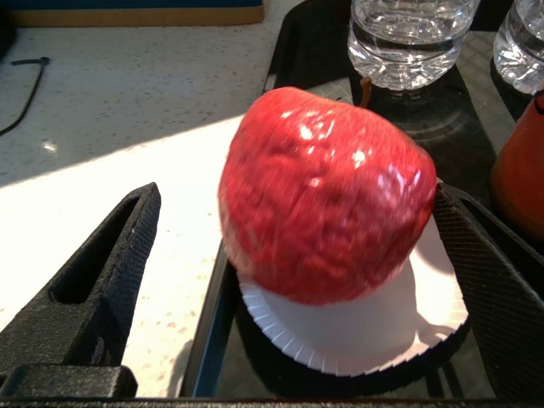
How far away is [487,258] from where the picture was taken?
3.45 inches

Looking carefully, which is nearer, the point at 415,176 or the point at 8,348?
the point at 8,348

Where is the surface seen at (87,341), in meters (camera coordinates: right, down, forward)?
(-0.035, 0.026, 0.067)

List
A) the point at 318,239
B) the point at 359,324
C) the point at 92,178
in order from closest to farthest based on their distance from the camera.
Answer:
the point at 318,239 → the point at 359,324 → the point at 92,178

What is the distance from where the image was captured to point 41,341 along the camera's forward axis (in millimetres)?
64

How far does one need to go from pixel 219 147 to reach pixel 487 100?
0.17 m

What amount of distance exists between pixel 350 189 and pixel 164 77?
20.3cm

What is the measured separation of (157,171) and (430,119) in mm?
166

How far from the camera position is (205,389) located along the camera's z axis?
0.497ft

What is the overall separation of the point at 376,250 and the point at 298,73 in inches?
6.75

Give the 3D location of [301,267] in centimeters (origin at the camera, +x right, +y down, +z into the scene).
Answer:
(0.9, 1.9, 10.7)

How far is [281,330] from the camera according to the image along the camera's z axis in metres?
0.15

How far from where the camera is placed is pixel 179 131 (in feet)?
0.76

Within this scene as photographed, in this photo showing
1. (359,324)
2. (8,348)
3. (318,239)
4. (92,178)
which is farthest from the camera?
(92,178)

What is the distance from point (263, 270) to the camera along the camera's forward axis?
0.372 feet

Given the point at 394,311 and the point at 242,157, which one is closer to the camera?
the point at 242,157

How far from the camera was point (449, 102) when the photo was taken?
0.22 metres

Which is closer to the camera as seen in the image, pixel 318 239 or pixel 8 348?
pixel 8 348

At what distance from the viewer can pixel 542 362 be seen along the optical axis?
7.0 cm

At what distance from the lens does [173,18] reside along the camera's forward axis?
285 millimetres

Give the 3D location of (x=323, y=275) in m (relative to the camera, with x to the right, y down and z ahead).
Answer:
(0.015, 0.021, 0.106)

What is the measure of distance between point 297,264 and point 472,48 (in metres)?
0.22

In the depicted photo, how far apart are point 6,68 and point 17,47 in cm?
2.4
